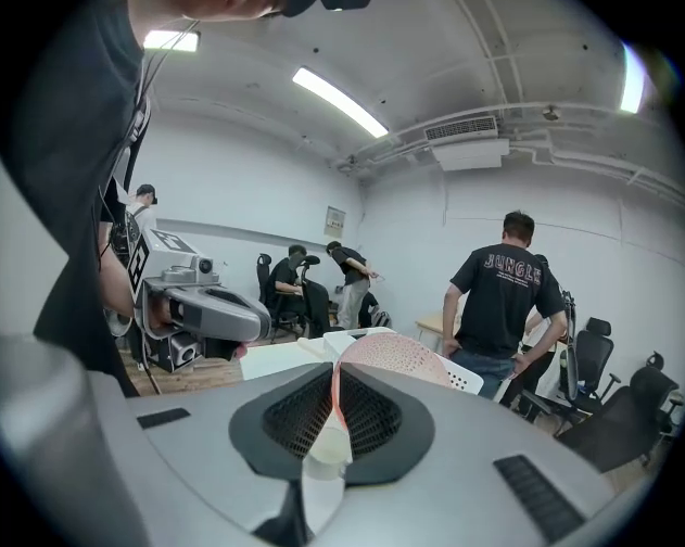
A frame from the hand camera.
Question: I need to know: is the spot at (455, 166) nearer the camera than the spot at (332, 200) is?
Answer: yes

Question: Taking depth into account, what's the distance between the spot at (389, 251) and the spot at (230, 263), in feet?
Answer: 9.1

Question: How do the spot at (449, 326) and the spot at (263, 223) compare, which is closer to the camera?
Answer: spot at (449, 326)

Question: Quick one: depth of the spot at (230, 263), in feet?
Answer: 7.2

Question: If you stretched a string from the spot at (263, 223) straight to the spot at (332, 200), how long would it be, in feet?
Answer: 4.7

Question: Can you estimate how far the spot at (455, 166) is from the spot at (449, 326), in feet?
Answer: 7.9

